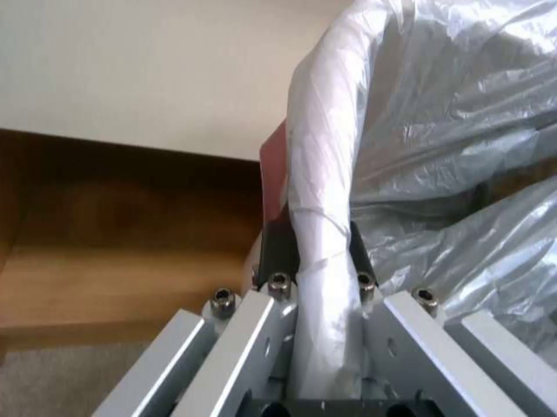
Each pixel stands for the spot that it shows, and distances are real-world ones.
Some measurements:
Question: How far is pixel (141,168) from pixel (91,257)? A rough figure will do. Say it as you would aloud.
Answer: six inches

Question: How far is pixel (71,178) from pixel (97,110)? A rough figure will do. Say it as you would aloud.
Answer: fourteen inches

Question: How far is pixel (68,87) from pixel (248,141)? A rough figure will do. Say it as you would aloud.
Answer: five inches

Question: In this picture, how far from the camera is pixel (91,257)? A rough figure will do. Say it as you would aloud.
Answer: sixteen inches

Question: What's the distance to pixel (71,178) from the camera position? A rough figure will do. Say it as you would aloud.
Answer: eighteen inches

Question: Need the farther of pixel (141,168) and pixel (68,87) from the camera.
Answer: pixel (141,168)

Question: hey which is further back, pixel (248,141) or pixel (97,110)
Answer: pixel (248,141)

Question: Where along the depth axis is pixel (209,89), counting from the camera? A rough figure will do. Say it as you would aloud.
Answer: eight inches

